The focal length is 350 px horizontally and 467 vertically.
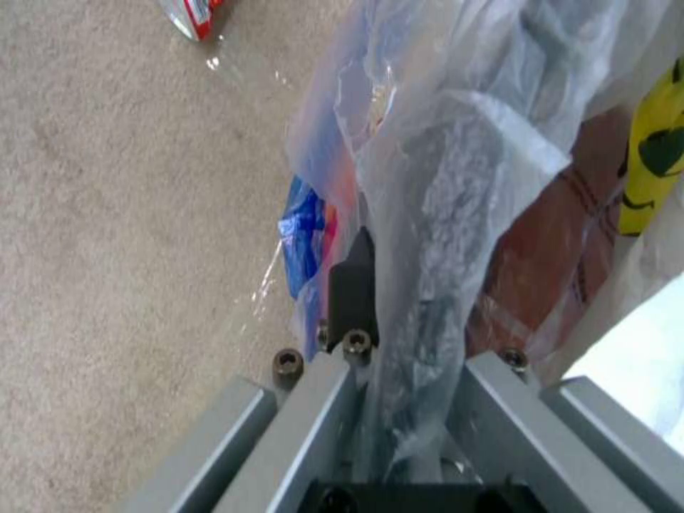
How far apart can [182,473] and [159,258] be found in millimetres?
329

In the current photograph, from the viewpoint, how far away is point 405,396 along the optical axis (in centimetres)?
8.3

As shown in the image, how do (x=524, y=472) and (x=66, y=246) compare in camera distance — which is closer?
(x=524, y=472)

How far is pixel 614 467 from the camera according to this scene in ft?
0.224

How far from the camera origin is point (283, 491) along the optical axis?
0.061m

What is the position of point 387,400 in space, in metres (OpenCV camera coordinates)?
(0.011, 0.027, 0.084)

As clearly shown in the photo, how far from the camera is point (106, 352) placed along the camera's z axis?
1.128 feet

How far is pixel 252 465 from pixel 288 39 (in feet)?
1.246

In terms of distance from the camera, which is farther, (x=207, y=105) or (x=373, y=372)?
(x=207, y=105)

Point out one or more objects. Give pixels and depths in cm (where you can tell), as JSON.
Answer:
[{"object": "plastic liner", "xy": [441, 214], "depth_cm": 8.1}, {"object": "red wrapper", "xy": [193, 10]}]

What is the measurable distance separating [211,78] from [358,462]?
34.6 centimetres

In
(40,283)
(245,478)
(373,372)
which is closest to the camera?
(245,478)

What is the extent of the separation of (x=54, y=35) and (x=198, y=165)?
0.477 feet

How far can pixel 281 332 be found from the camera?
1.326 feet

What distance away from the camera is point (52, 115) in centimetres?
31.6

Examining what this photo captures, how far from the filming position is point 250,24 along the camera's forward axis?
1.191 feet

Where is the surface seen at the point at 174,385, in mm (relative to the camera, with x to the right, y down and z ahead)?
(-177, 104, 366)

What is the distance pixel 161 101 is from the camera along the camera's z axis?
341mm
